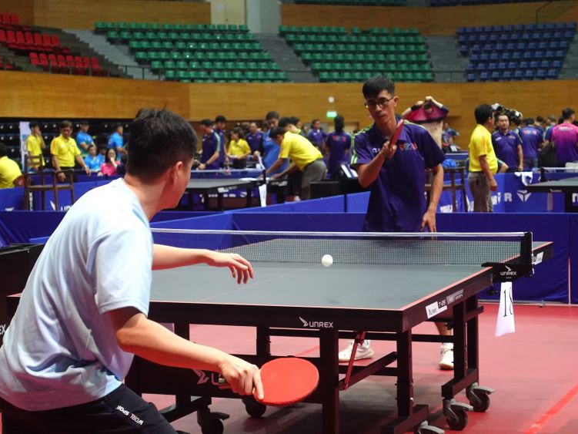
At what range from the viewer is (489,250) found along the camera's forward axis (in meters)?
5.10

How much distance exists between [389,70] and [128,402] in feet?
90.8

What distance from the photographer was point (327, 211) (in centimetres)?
1092

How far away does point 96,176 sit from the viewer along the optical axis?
15.4 metres

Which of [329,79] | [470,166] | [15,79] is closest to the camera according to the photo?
[470,166]

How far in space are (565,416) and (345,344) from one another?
1.99 metres

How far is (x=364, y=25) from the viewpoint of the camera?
104ft

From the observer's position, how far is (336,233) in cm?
503

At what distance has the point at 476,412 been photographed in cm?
500

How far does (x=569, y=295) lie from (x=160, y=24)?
22003 mm

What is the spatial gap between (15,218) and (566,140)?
379 inches

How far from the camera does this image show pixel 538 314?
304 inches

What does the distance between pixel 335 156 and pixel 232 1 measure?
15.0 metres

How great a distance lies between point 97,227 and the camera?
211 centimetres

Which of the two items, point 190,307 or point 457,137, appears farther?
point 457,137

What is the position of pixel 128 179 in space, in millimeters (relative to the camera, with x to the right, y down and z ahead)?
(-380, -87, 2276)

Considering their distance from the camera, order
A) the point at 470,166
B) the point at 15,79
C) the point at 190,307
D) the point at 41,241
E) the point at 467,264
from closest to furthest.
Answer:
the point at 190,307 → the point at 467,264 → the point at 41,241 → the point at 470,166 → the point at 15,79

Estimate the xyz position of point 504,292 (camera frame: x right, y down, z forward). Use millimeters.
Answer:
(1025, 359, 4593)

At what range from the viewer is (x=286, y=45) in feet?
98.0

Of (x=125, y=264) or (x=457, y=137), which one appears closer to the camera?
(x=125, y=264)

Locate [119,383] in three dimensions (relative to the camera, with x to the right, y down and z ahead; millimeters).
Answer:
(-409, 401, 2329)

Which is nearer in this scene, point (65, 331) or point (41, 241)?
point (65, 331)

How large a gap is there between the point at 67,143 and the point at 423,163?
465 inches
